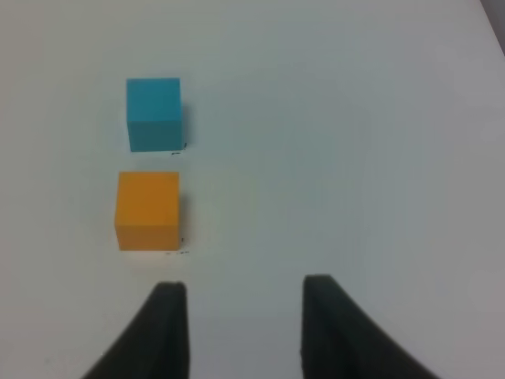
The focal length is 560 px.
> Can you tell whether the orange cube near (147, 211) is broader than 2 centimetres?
Yes.
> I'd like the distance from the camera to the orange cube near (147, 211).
Around 36.1 centimetres.
